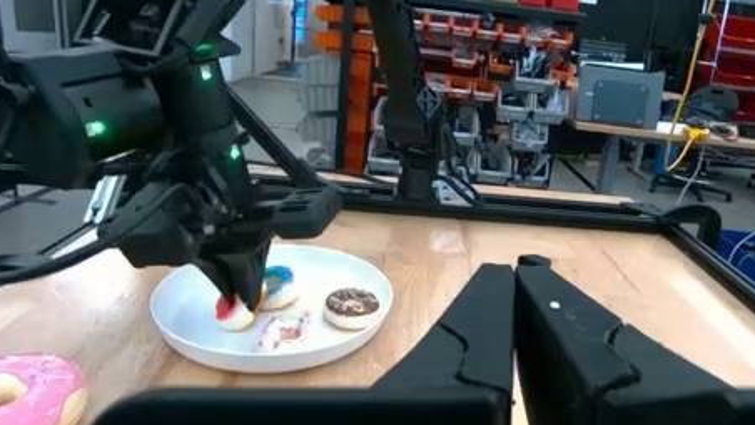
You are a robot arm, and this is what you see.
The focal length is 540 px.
**Question:** Told to pick the object farther right in the photo, which should the robot choose: the pink donut at (5,405) or the tiny brown donut at (353,307)?
**Answer:** the tiny brown donut

**Question:** To tow the pink donut at (5,405) closer to the centre of the photo, which side of it should the rope be tied to, left or right?
**Answer:** right

